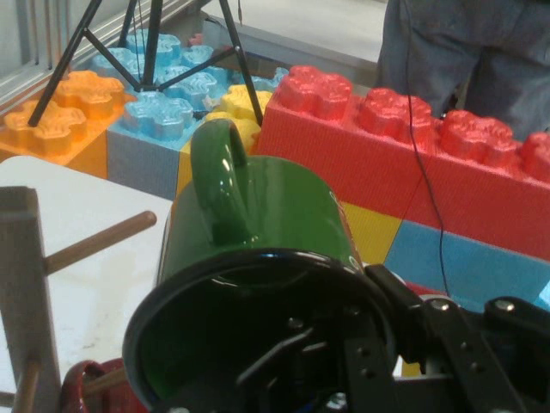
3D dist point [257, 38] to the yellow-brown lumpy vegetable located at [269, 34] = not visible
distance point [498, 64] to the person located at [463, 52] = 3.6 inches
